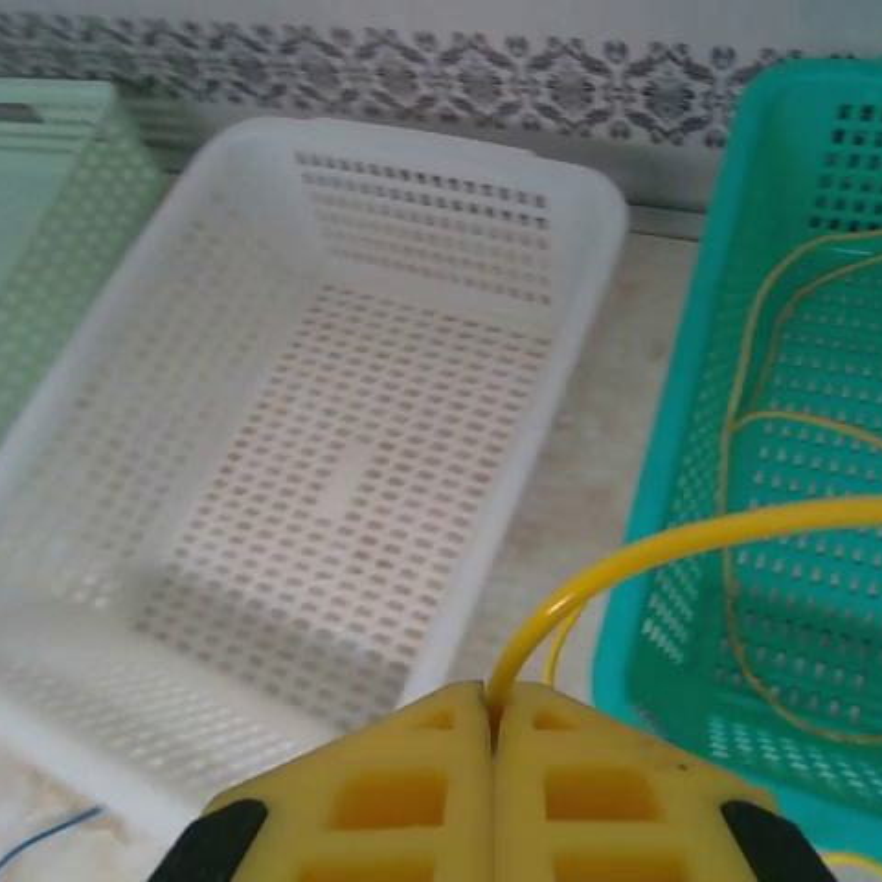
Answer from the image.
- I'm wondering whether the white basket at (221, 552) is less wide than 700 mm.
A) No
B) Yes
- B
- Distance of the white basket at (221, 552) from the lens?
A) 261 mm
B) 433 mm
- B
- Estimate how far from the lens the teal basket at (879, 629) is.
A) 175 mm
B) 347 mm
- B
